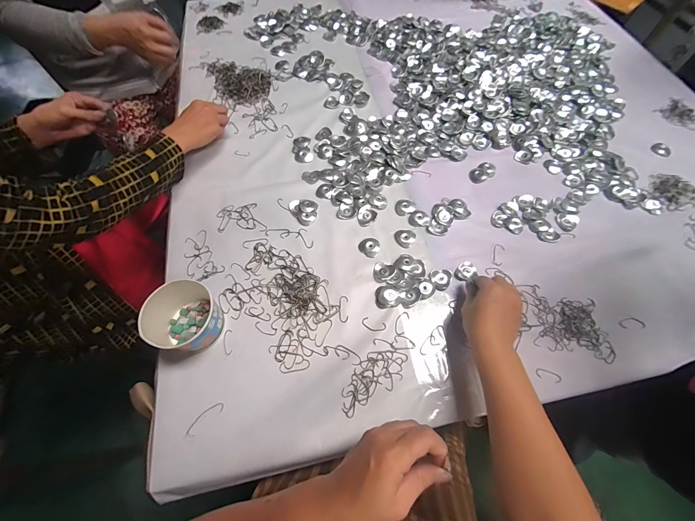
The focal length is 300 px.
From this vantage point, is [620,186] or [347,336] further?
[620,186]

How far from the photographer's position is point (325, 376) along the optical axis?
1.413ft

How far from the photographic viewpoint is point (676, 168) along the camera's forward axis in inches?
23.69

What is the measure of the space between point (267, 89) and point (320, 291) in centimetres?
52.8

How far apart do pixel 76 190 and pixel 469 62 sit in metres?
0.811

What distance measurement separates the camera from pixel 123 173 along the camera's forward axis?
44.7cm

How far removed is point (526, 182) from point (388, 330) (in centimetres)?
41.3

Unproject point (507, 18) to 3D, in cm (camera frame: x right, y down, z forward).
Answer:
(45.8, -69.2, 84.8)

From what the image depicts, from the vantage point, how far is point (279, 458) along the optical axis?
15.01 inches

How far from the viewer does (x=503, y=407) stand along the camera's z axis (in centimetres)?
32.7

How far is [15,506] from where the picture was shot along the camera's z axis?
0.874 m

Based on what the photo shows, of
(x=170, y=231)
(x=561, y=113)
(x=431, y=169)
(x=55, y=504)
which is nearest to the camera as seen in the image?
(x=170, y=231)

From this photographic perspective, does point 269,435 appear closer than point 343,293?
Yes

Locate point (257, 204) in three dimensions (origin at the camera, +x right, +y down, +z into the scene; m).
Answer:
(-0.172, -0.107, 0.568)

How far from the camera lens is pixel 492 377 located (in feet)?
1.144

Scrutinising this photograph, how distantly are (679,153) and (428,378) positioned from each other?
729 mm

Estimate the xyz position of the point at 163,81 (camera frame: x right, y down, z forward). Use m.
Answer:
(-0.539, -0.525, 0.869)

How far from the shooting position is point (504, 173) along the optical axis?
0.596 m

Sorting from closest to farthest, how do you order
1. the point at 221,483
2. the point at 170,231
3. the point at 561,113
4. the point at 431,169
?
the point at 221,483
the point at 170,231
the point at 431,169
the point at 561,113

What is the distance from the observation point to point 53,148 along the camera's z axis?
0.550m

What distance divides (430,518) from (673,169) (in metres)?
0.803

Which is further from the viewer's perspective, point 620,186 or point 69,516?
point 69,516

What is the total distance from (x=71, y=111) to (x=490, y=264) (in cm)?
76.4
